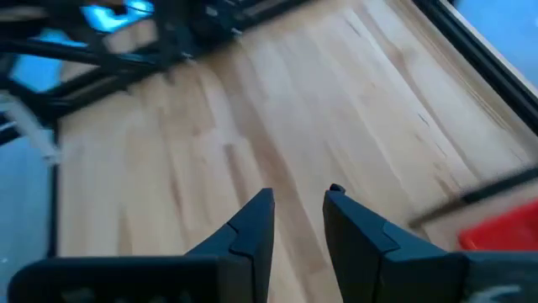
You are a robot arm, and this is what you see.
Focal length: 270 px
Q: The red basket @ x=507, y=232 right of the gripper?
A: Yes.
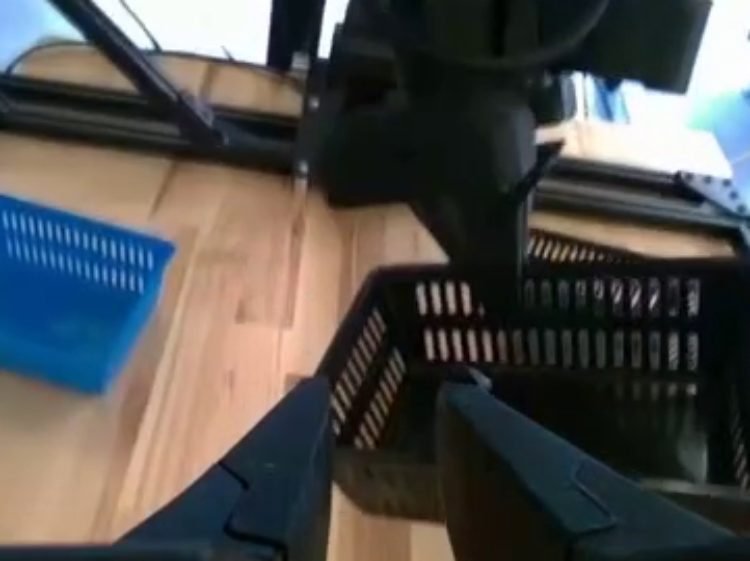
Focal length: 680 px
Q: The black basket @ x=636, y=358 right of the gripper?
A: Yes.
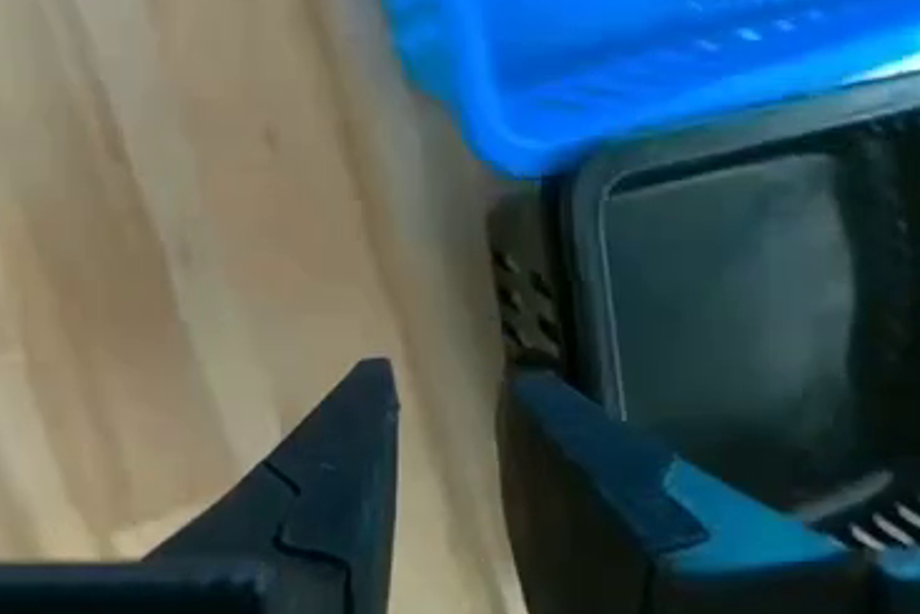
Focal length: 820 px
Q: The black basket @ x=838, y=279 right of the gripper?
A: Yes.
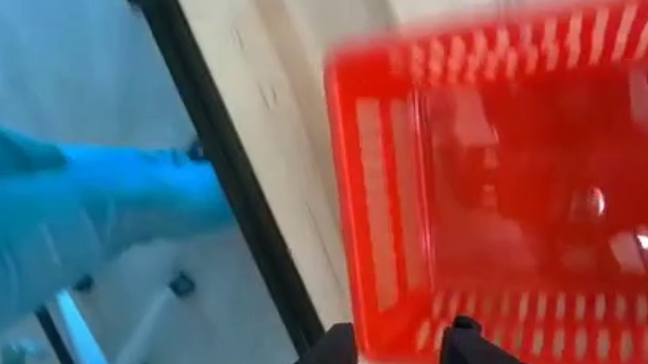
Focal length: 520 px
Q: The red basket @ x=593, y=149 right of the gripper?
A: Yes.
